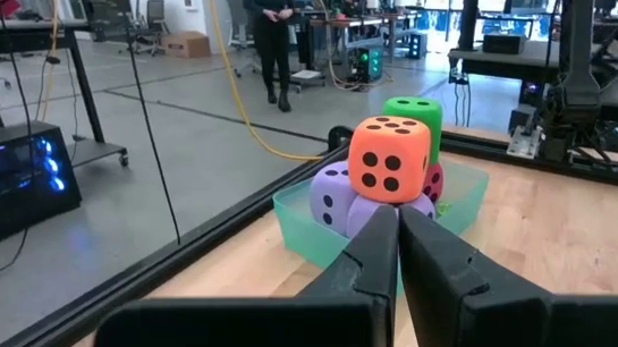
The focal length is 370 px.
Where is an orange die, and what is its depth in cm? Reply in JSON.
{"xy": [389, 147], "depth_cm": 38.9}
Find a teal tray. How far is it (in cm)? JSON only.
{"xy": [311, 239], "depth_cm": 42.4}
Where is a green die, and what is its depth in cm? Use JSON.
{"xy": [420, 109], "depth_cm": 47.3}
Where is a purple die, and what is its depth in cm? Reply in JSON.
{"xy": [333, 194], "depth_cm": 45.6}
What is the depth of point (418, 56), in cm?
540.8
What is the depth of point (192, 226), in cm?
189.6
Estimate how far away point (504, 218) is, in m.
0.546
